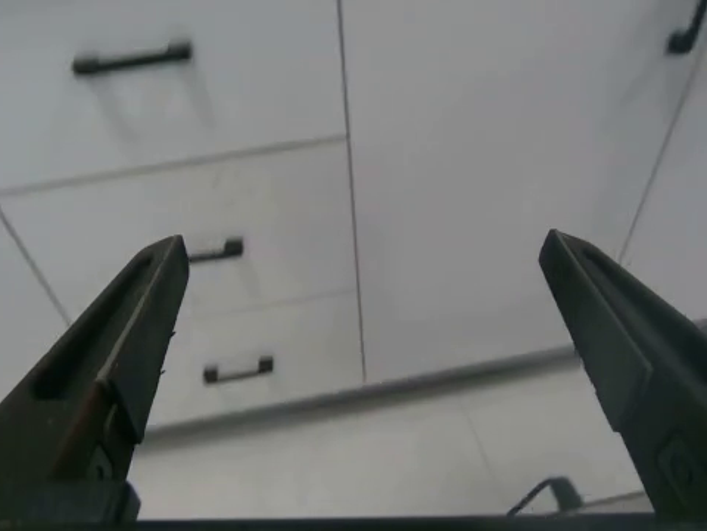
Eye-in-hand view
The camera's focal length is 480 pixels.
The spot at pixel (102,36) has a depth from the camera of 419 millimetres.
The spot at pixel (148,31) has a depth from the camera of 425 millimetres.
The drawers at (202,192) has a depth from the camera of 536 millimetres.
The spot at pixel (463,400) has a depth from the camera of 887 millimetres.
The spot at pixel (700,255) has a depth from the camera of 771 millimetres.
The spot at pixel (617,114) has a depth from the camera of 577 millimetres.
